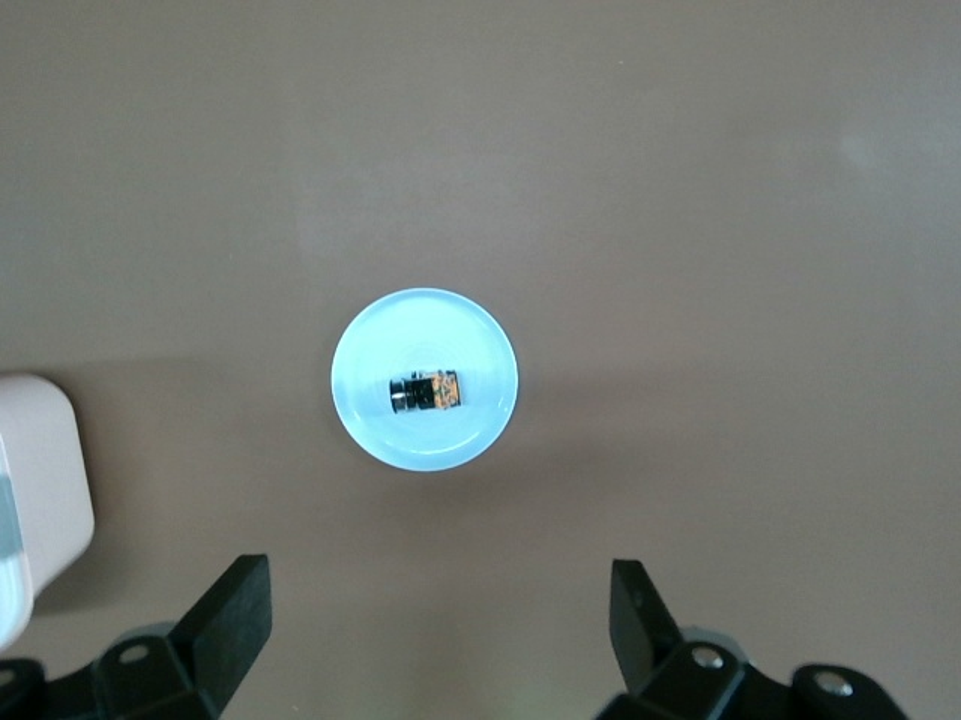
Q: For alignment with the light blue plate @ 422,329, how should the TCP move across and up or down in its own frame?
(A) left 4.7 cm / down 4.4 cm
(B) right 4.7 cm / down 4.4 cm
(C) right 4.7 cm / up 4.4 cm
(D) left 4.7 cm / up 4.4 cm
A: D
